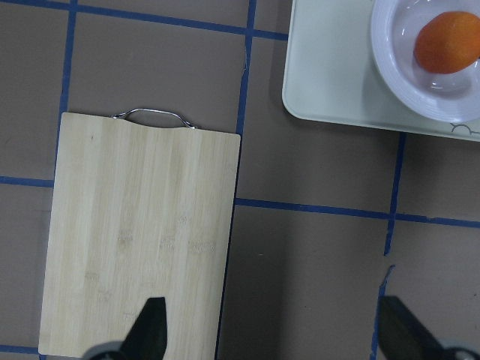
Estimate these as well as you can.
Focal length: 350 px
How much should the claw move across and up or down to aim at the orange at (447, 45) (millimetres)?

242 mm right, then 196 mm up

Tell me whether the jaws would still fall short of the orange at (447, 45) once pushed 500 mm along their axis.

No

